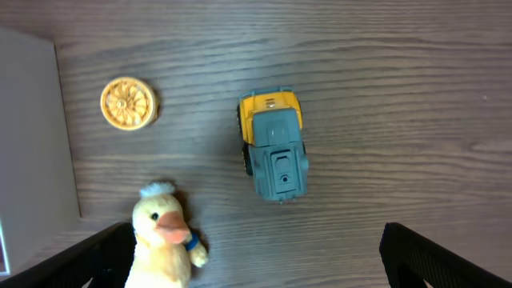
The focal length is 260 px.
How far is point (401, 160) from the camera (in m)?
0.303
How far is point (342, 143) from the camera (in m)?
0.295
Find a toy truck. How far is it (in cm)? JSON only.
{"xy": [269, 112], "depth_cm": 22.0}
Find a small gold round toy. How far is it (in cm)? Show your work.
Position in the image: (129, 98)
Edge pixels: (101, 103), (158, 103)
Size in the image = 158 - 101 = 57 px
Actual size ≈ 5.3 cm
Depth = focal length * actual size / size in the image = 260 * 5.3 / 57 = 24.2 cm
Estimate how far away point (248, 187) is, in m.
0.297
